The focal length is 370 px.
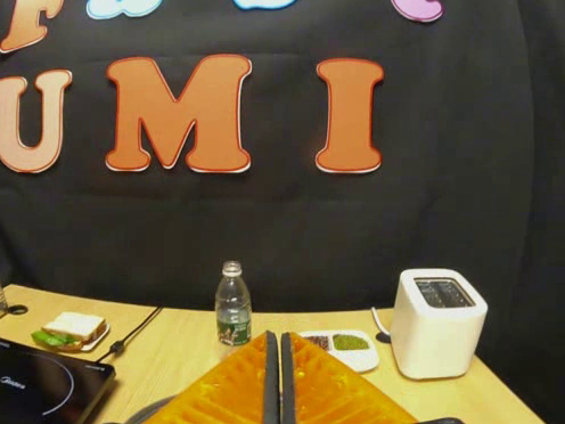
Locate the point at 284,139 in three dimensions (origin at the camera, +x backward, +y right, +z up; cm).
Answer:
(-78.3, 0.4, 17.9)

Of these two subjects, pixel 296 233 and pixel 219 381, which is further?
pixel 296 233

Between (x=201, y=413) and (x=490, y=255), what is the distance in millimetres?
935

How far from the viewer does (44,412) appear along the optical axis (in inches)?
12.91

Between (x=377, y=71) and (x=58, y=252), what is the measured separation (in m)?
0.936

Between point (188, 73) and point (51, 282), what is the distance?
0.710 meters

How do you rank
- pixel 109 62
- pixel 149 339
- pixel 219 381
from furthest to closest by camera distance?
pixel 109 62
pixel 149 339
pixel 219 381

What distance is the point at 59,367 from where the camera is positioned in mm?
434

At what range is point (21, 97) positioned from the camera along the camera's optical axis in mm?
723

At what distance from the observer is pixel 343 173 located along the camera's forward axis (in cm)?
80.1

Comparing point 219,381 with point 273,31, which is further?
point 273,31

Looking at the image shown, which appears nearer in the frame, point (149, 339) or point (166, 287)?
point (149, 339)

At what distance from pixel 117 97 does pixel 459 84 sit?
32.59 inches

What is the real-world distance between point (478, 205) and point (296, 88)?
1.805ft

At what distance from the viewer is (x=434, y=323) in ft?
1.525

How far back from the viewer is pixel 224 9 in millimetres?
730

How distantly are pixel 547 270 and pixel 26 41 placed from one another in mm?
1531

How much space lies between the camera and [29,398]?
34.4 centimetres

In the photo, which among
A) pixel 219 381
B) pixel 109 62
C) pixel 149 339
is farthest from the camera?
pixel 109 62

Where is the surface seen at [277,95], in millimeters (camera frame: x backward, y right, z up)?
(-764, -11, 290)

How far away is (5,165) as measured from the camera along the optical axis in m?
0.762

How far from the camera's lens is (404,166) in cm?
80.3

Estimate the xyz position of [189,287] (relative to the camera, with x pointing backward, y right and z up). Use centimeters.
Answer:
(-84.0, -22.0, -20.9)
